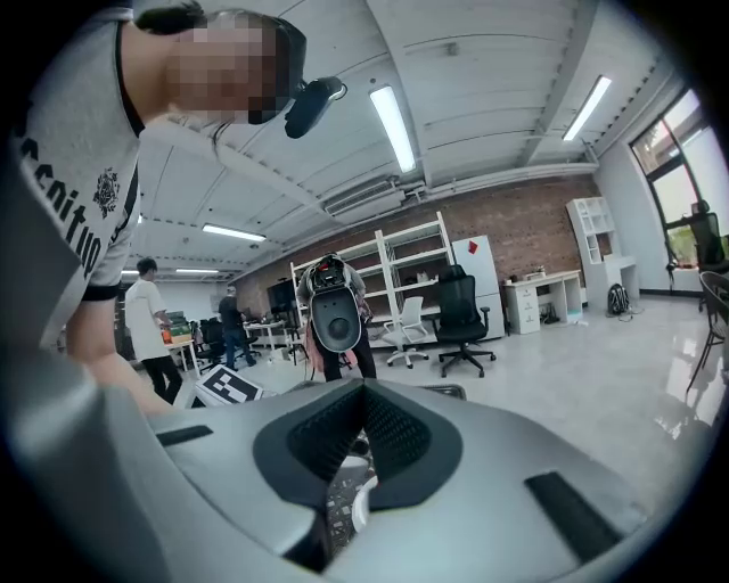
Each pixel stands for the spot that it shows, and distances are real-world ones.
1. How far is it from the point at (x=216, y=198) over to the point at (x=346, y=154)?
73.2 in.
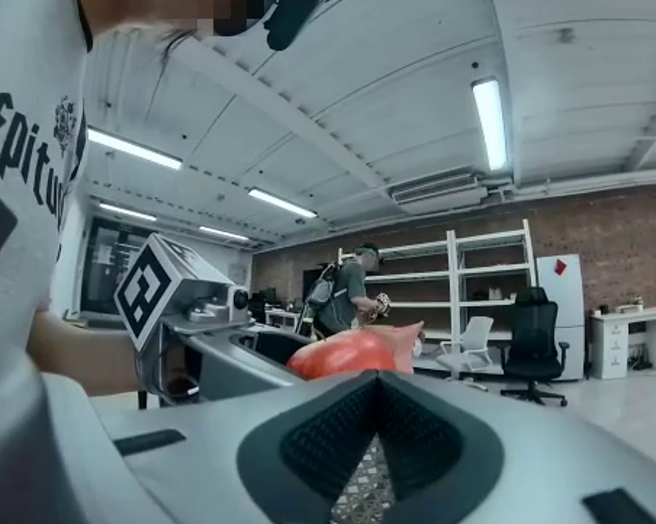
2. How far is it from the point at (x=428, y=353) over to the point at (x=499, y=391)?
37.3 in.
